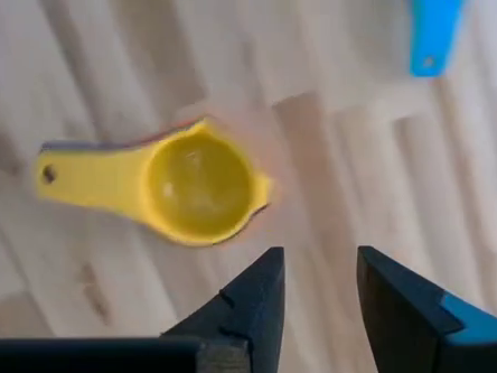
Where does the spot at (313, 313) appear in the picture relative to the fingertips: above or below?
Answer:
below
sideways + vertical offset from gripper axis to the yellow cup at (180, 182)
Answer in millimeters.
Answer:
88 millimeters left / 22 millimeters down
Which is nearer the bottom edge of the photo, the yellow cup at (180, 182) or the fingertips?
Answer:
the fingertips
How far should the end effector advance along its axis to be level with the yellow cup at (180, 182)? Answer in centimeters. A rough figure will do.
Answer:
15 centimeters
